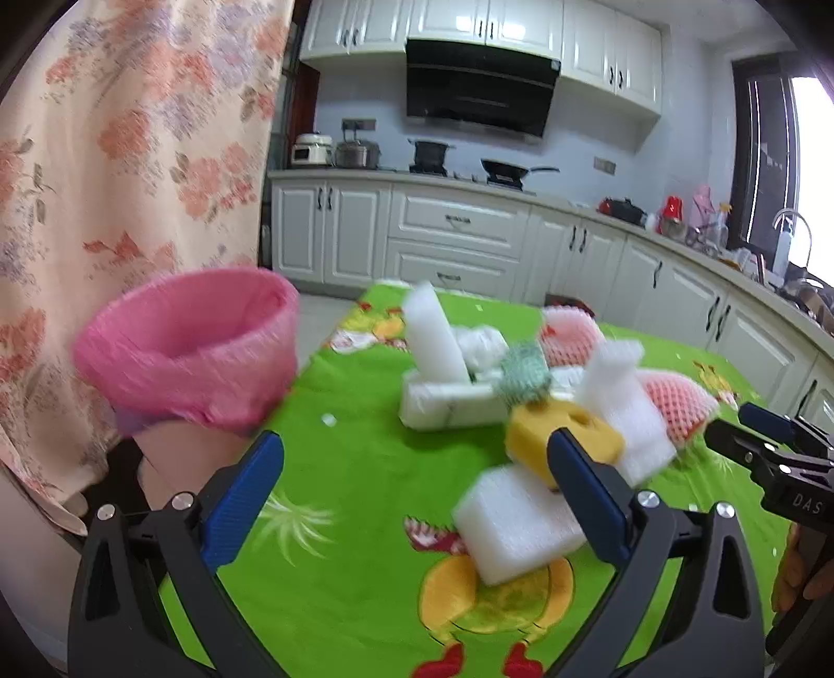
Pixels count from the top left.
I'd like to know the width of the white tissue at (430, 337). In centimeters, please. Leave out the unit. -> 3.6
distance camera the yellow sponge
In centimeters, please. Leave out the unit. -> 17.0
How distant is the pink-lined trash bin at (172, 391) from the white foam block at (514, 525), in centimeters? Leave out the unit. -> 22.4
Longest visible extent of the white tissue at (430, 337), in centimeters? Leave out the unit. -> 8.1
